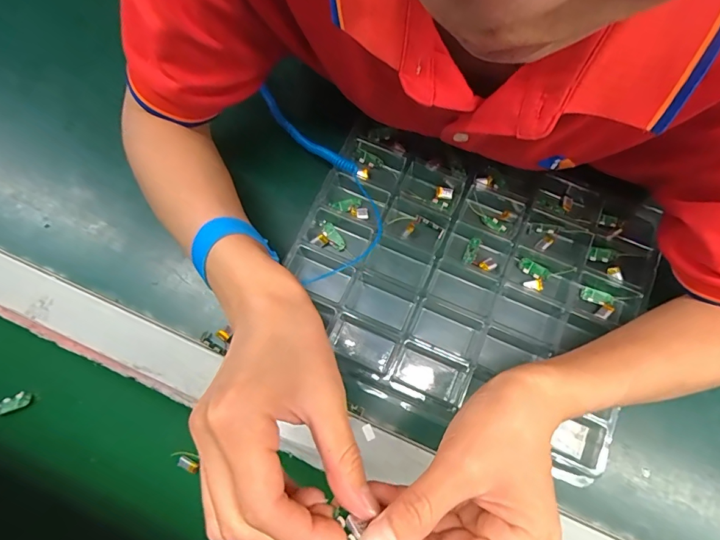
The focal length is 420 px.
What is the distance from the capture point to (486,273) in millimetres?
367

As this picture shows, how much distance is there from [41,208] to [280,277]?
295 millimetres

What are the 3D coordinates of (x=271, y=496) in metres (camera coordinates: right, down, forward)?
(-0.036, 0.093, 0.177)

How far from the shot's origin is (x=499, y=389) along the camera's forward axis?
0.22 meters

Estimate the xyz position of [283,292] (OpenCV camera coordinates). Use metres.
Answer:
(-0.041, 0.012, 0.235)

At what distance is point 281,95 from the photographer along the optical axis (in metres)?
0.46

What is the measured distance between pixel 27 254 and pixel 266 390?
0.33 metres

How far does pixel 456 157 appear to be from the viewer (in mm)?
391

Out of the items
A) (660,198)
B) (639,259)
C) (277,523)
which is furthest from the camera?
(639,259)

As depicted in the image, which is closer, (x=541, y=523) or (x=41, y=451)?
(x=541, y=523)

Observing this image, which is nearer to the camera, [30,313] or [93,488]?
[30,313]

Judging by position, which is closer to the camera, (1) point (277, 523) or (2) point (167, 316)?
(1) point (277, 523)

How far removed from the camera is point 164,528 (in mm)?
855

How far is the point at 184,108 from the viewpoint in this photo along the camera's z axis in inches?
12.33

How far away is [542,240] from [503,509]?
0.832 feet

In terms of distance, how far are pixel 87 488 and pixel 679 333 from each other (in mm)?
944

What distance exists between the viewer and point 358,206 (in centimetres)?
39.0

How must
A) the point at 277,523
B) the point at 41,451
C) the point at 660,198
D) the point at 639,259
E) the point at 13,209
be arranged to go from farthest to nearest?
the point at 41,451
the point at 13,209
the point at 639,259
the point at 660,198
the point at 277,523

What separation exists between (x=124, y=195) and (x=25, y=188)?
93 millimetres

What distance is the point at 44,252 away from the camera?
1.287ft

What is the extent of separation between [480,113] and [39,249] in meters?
0.39

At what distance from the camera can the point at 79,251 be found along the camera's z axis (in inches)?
15.47

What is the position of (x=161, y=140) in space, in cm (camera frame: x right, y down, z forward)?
(-14.3, -9.4, 31.9)
